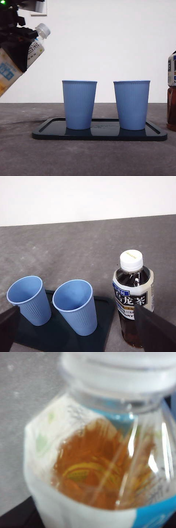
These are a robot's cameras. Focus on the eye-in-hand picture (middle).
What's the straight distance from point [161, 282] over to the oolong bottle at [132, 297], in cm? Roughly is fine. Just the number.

24

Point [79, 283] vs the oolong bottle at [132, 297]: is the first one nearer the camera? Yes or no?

no

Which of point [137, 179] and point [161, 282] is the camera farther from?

point [137, 179]

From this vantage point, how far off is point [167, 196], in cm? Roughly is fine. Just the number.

67

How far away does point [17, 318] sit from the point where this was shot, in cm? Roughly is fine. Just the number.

11

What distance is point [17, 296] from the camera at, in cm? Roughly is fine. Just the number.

42

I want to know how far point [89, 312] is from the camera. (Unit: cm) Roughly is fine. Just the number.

36

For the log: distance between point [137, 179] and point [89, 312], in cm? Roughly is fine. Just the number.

52

